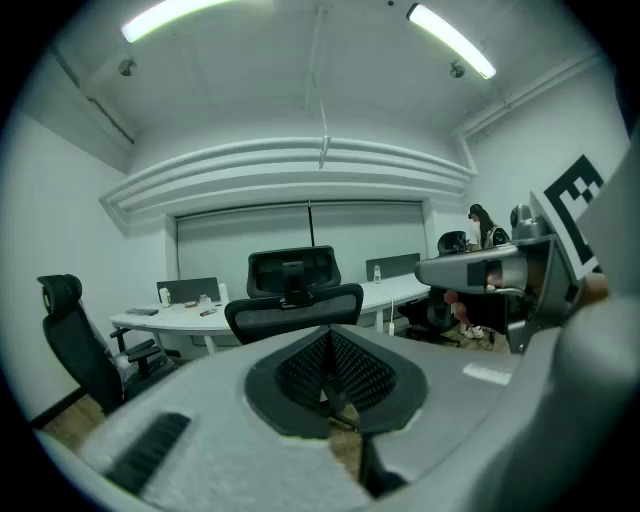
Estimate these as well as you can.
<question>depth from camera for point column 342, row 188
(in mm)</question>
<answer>1590 millimetres</answer>
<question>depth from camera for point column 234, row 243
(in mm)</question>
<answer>1543 millimetres</answer>
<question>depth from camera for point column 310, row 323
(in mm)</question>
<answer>506 millimetres</answer>
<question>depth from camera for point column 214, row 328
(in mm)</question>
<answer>731 millimetres</answer>
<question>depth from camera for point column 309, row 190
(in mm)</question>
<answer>1527 millimetres</answer>
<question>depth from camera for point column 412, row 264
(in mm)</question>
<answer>1633 millimetres</answer>
